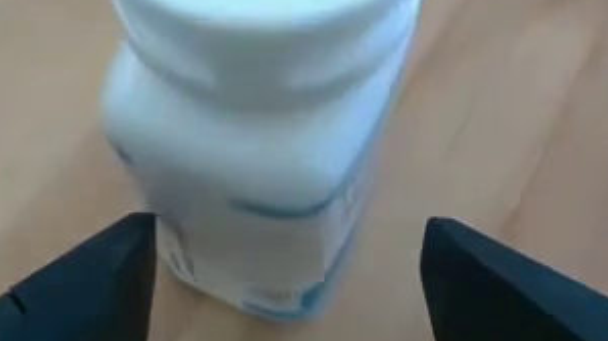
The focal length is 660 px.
Find the depth of the point at [404, 17].
A) 7.2 in B) 30.7 in C) 14.8 in D) 3.5 in
D)
Between the point at [117, 107] and the point at [233, 276], how much farther out is the latter?
A) 0.6 in B) 1.2 in
B)
How much distance lies between the point at [404, 17] and the point at [109, 321], point to point?
A) 2.1 in B) 4.3 in
A)
Give me the depth of the point at [294, 103].
A) 6.7 in B) 1.8 in C) 3.5 in
C)
Give the depth of the point at [109, 321] relative to the camera.
A) 5.4 in B) 3.0 in C) 1.7 in
B)
Depth of the point at [129, 235] from the viewer?
A) 1.8 in B) 3.6 in
B)
